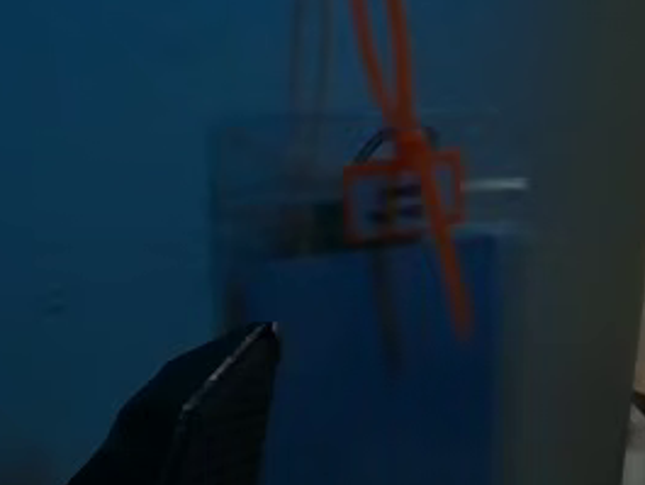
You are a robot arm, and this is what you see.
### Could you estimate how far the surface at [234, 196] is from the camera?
about 17.9 centimeters

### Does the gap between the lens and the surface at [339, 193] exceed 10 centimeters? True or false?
true

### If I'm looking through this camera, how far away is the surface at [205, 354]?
about 10.1 centimeters

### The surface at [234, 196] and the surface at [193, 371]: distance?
about 8.7 centimeters

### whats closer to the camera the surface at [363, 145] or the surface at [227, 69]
the surface at [227, 69]

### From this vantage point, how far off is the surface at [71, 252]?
about 14.6 centimeters

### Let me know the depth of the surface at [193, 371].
about 9.5 centimeters

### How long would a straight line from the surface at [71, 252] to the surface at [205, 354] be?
about 5.2 centimeters

